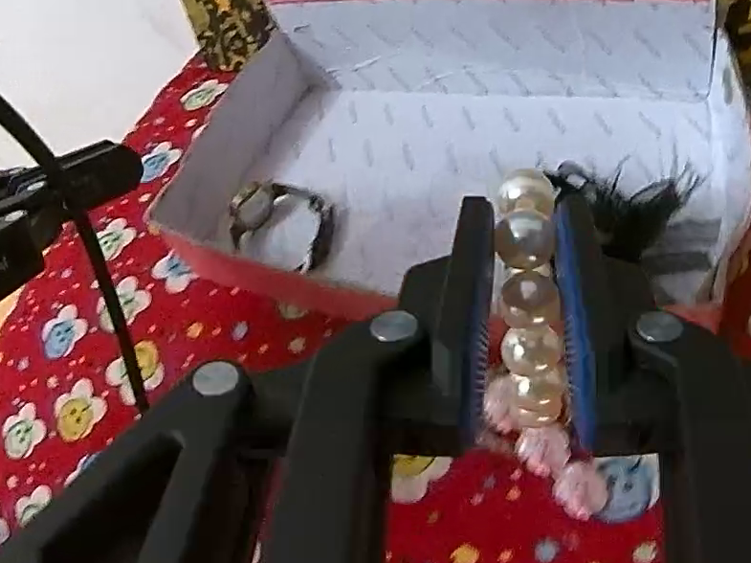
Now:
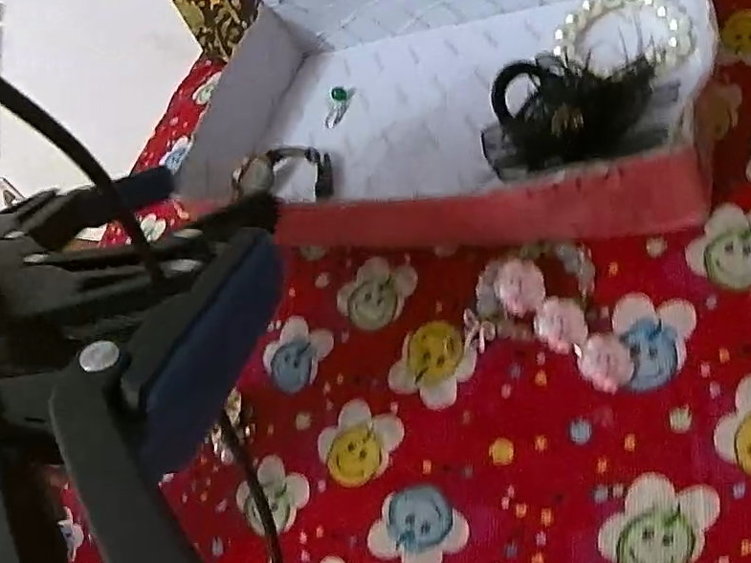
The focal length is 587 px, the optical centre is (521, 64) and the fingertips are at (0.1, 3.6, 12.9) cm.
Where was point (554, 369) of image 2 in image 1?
[528, 487]
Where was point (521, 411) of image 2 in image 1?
[490, 521]
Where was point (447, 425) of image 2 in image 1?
[412, 520]
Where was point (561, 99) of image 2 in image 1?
[582, 213]
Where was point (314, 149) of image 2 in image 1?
[316, 195]
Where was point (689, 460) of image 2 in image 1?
out of view
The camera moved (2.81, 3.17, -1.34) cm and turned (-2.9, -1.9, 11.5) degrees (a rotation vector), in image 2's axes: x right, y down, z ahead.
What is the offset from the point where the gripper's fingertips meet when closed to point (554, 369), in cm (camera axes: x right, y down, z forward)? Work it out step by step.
Match in image 1: (528, 487)
Lens distortion: too large to triangulate
Estimated depth ≈ 20.7 cm
Right of the camera ≈ 1.3 cm
Down from the camera ≈ 11.9 cm
From the fingertips = (right, down, depth) - fingertips = (1.3, 11.9, 20.7) - (0.1, 3.6, 12.9) = (1.2, 8.3, 7.8) cm
Between the fingers? no
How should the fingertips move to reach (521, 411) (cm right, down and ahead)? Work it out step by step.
Match in image 1: (490, 521)
Lens distortion: too large to triangulate
Estimated depth ≈ 19.8 cm
Right of the camera ≈ 0.0 cm
Down from the camera ≈ 13.3 cm
From the fingertips = (right, down, depth) - fingertips = (0.0, 13.3, 19.8) - (0.1, 3.6, 12.9) = (-0.1, 9.7, 6.9) cm
Between the fingers? no
